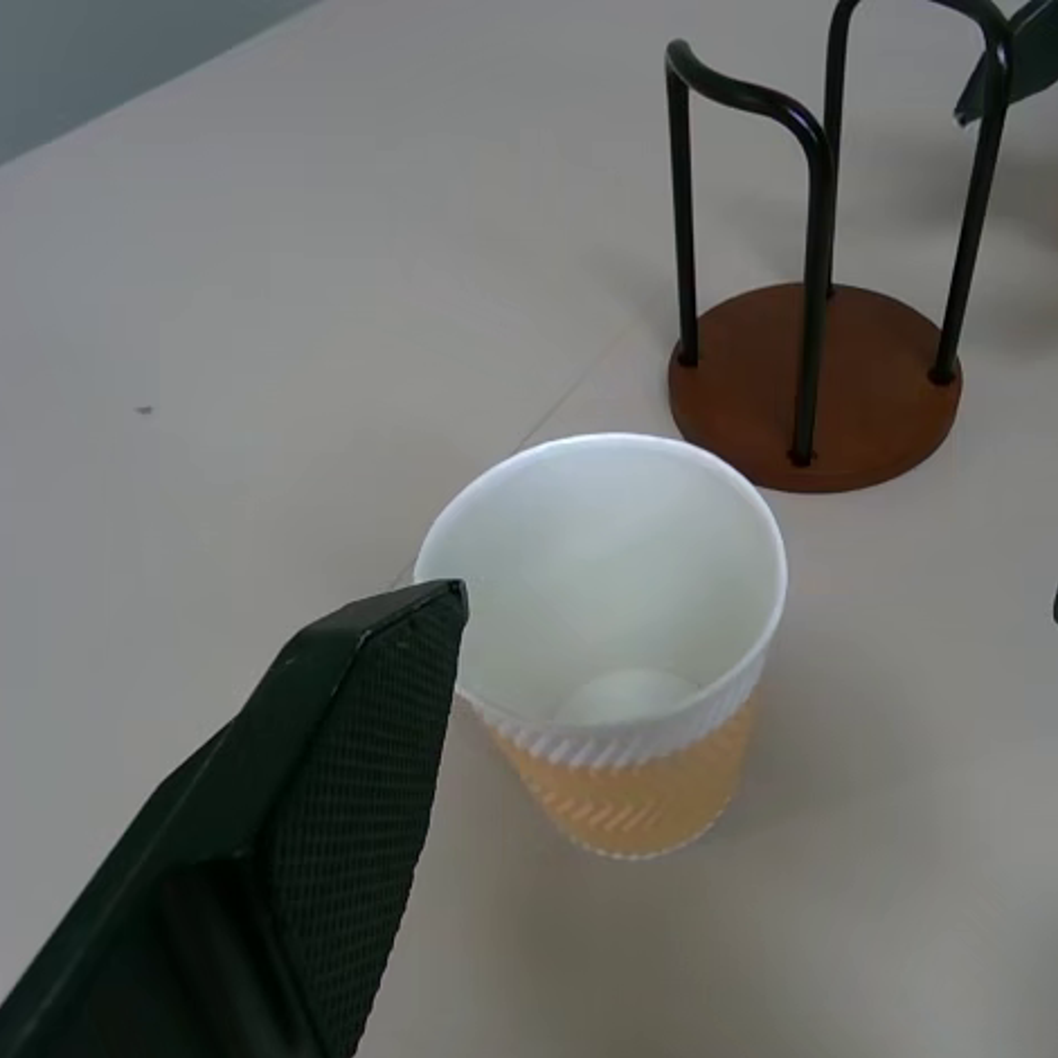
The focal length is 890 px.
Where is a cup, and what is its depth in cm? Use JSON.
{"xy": [608, 653], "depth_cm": 24.1}
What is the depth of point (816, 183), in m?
0.225
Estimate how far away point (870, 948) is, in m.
0.208
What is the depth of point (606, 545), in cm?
21.2
